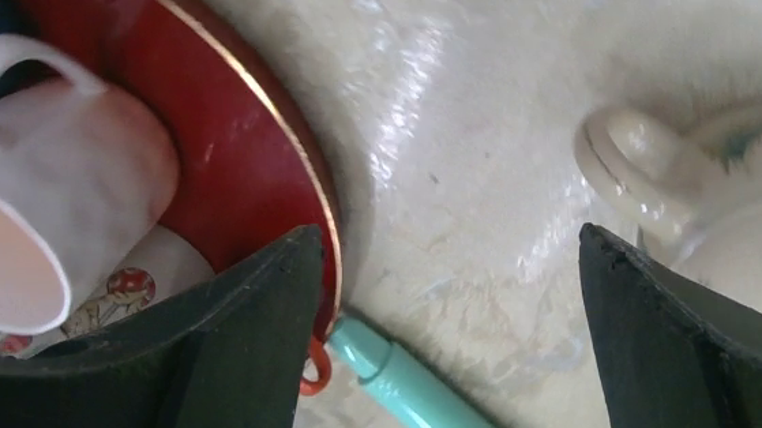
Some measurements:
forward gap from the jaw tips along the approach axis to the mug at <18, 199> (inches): 2
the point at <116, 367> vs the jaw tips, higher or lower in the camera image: lower
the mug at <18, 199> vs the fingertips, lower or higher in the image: higher
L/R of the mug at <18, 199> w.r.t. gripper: left
